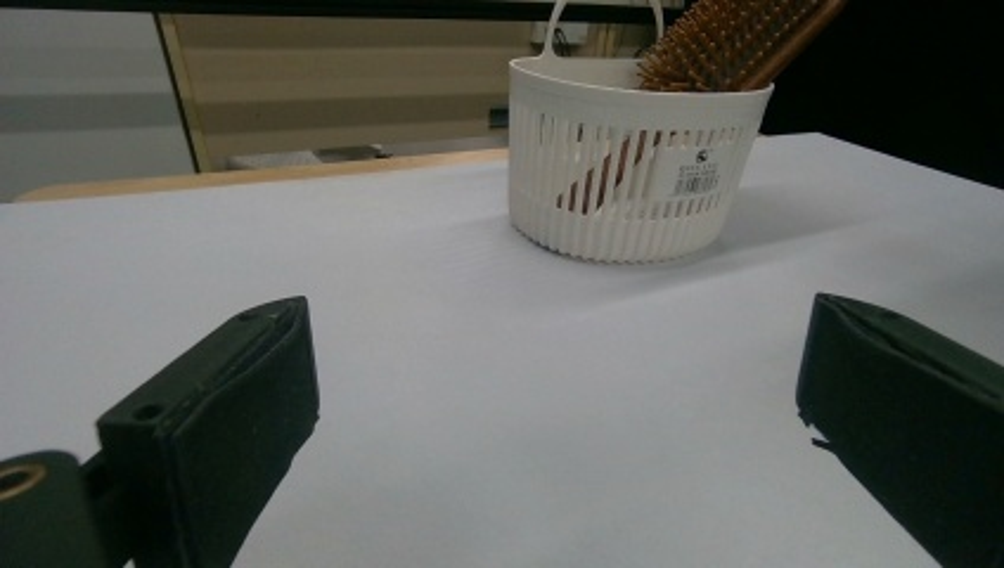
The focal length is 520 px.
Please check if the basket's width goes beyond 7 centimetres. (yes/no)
yes
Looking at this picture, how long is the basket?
roughly 14.1 centimetres
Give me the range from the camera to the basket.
roughly 27.6 centimetres
